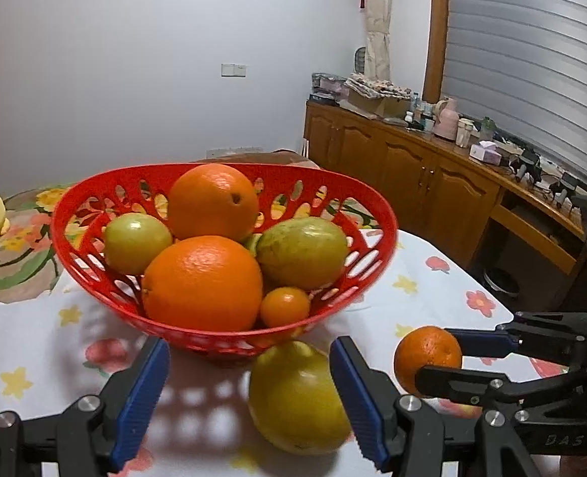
Q1. Could you check which is nearer to the camera, pixel (23, 434) or pixel (65, 396)? Tell me briefly.
A1. Looks like pixel (23, 434).

Q2. Pixel (416, 107) — depth in inches? Answer in a sentence.
A2. Its depth is about 68.0 in.

Q3. What depth would a depth sensor at the camera report for pixel (491, 156) in inches? Tell me briefly.
A3. 48.3 in or so.

Q4. What is the depth value of pixel (214, 16) in inches? Tell me briefly.
A4. Depth: 61.2 in.

Q5. What is the distance between the camera and pixel (9, 241) in inches? Tell me briefly.
A5. 25.0 in, roughly.

Q6. Along the viewing direction, how far away is pixel (504, 176) in inches? Answer in a sentence.
A6. Its depth is about 43.9 in.

